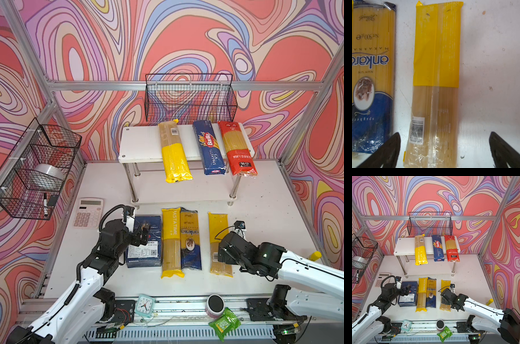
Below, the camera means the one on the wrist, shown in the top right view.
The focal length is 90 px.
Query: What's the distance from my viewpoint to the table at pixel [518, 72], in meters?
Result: approx. 0.152 m
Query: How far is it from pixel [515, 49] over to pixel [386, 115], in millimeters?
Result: approx. 256 mm
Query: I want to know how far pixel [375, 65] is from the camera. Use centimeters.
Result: approx. 18.4 cm
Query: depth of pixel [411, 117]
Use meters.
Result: approx. 0.159 m
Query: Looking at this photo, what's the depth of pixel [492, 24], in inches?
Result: approx. 6.6 in
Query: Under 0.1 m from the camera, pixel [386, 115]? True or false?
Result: false
